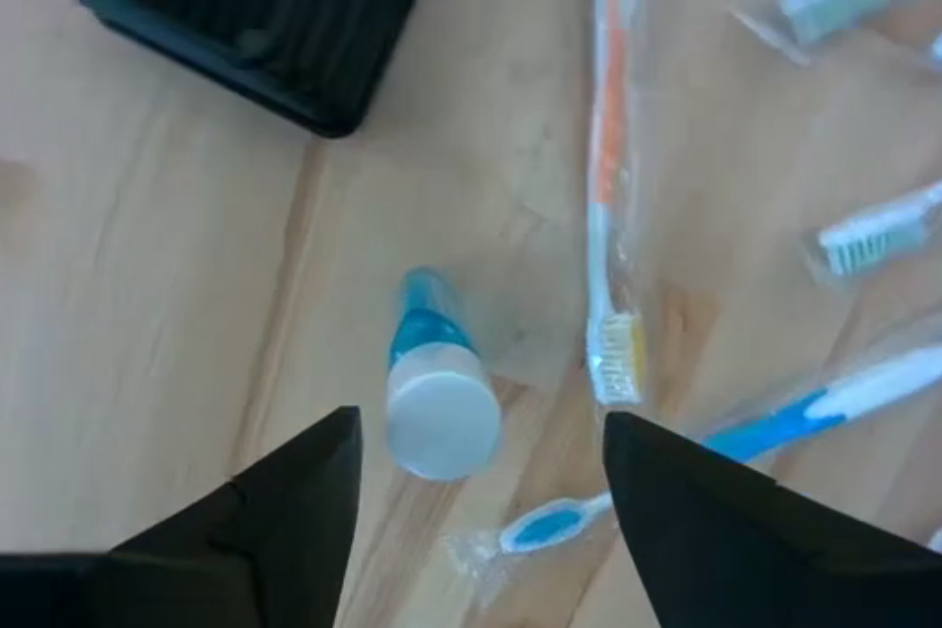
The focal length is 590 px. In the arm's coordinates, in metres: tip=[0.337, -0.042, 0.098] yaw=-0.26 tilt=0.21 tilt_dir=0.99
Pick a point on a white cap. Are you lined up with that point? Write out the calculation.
White cap: pixel (431, 377)
Spot straight below the gripper: (485, 434)
Gap right in the image ~ -0.011 m
Gap up in the image ~ 0.013 m
Image right, in the arm's axes = (cos(yaw), sin(yaw)) = (cos(-0.26), sin(-0.26)) = (0.966, -0.257)
Image up, in the arm's axes = (-sin(yaw), cos(yaw)) = (0.257, 0.966)
Move = gap right * image right + gap up * image up = -0.011 * (0.966, -0.257) + 0.013 * (0.257, 0.966) = (-0.007, 0.015) m
Target = tip + move = (0.337, -0.042) + (-0.007, 0.015) = (0.330, -0.027) m
Distance to move = sqrt((-0.007)**2 + 0.015**2) = 0.017 m
Lined up (within 0.02 m)? 0.017 < 0.02, so yes
